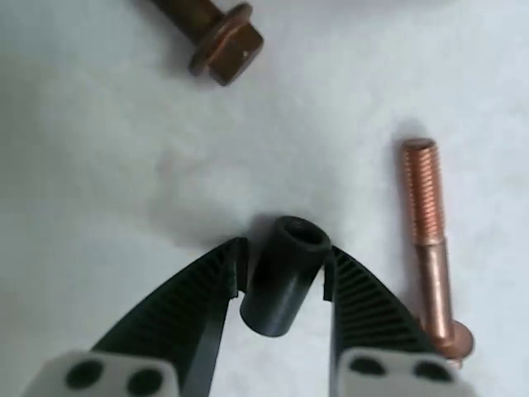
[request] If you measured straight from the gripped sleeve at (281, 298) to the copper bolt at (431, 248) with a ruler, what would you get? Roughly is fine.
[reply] 49 mm
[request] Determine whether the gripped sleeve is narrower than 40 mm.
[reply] yep
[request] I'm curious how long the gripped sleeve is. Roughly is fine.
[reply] 42 mm
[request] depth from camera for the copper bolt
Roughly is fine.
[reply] 112 mm
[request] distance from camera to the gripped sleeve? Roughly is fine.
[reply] 123 mm
